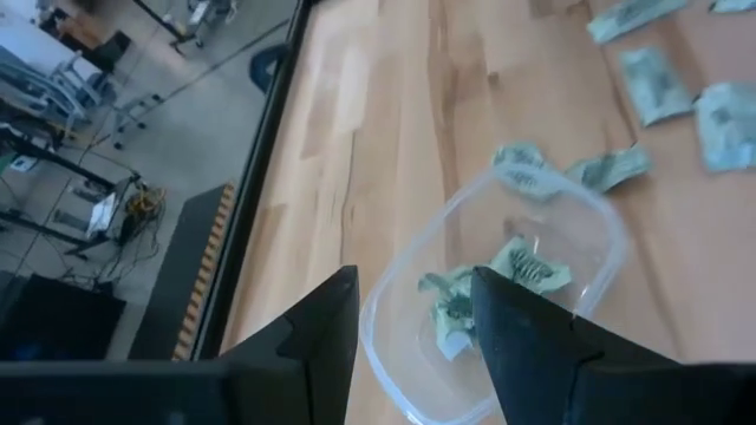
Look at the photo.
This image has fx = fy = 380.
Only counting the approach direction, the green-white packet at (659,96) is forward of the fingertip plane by 6 inches.
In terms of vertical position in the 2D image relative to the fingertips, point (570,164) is further up.
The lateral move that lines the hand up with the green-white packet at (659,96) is 6 inches to the right.
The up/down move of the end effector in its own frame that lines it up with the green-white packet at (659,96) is 2 inches up.
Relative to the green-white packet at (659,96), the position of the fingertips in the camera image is lower.
